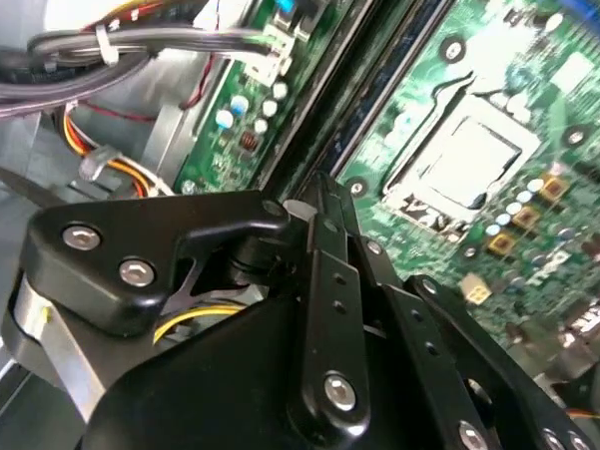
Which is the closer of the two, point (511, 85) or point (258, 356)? Point (258, 356).
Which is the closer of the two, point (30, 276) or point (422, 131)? Point (30, 276).
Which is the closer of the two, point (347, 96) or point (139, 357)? Point (139, 357).
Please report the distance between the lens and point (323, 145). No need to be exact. 19 centimetres.
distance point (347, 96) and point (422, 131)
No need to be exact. 4 centimetres.
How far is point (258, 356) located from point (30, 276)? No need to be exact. 4 centimetres.
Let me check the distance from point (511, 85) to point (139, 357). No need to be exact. 18 centimetres.
